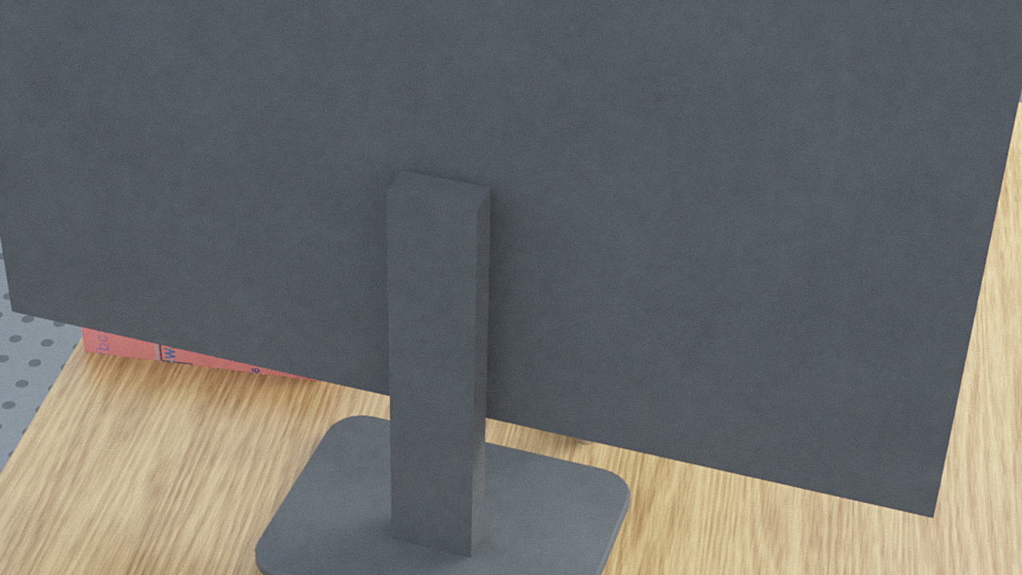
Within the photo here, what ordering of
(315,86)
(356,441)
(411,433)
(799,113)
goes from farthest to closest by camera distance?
(356,441)
(411,433)
(315,86)
(799,113)

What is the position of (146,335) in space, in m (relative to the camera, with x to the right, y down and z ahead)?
(-0.240, 0.032, 1.265)

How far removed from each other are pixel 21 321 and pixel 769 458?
162.2 cm

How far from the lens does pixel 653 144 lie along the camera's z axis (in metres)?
1.062

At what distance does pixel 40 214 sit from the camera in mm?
1234

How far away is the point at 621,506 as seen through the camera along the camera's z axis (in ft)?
4.240

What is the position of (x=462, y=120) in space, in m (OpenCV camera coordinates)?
(-0.027, -0.095, 1.093)

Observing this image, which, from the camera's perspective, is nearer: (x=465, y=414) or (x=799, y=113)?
(x=799, y=113)

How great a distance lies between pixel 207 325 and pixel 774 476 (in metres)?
0.375

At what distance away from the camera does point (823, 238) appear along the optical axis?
1.062 metres

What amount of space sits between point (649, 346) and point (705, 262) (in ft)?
0.241

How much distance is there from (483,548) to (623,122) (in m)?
0.336

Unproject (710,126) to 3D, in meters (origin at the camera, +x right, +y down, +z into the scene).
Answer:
(0.108, -0.087, 1.045)

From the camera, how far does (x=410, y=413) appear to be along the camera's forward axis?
1.194 m

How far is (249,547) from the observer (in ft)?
4.154

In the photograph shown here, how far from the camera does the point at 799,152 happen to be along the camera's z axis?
1.036 m

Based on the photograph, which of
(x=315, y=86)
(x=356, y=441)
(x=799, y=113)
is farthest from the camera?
(x=356, y=441)

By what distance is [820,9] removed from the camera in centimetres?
98.6

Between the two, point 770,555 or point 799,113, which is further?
point 770,555

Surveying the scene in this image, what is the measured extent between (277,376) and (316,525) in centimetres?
17.5

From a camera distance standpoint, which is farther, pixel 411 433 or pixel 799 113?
pixel 411 433

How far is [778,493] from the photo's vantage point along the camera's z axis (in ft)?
4.339

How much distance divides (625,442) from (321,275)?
0.215 metres
